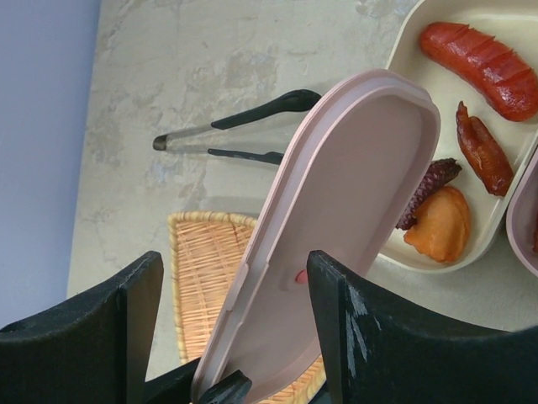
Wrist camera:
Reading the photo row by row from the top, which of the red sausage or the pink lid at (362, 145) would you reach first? the red sausage
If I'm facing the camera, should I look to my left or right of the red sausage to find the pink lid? right
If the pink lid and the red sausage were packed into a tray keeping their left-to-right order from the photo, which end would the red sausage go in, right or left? right
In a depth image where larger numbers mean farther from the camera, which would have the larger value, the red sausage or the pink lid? the red sausage
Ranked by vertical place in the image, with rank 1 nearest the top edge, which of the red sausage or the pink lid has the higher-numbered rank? the pink lid
